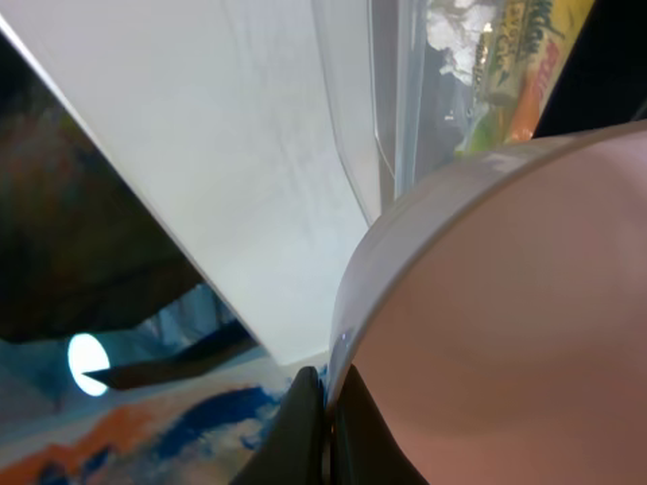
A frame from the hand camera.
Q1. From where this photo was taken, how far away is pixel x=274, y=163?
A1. I'd estimate 64.8 centimetres.

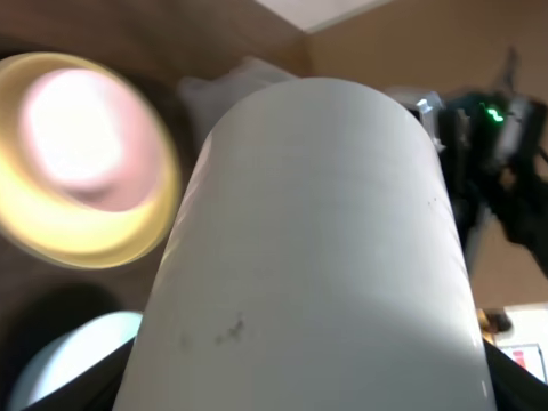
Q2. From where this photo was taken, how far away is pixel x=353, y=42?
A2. I'd estimate 92.1 centimetres.

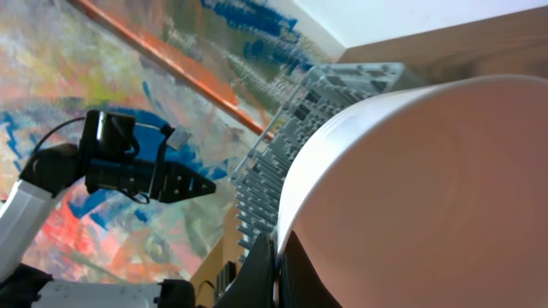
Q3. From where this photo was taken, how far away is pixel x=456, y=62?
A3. I'd estimate 47.1 centimetres.

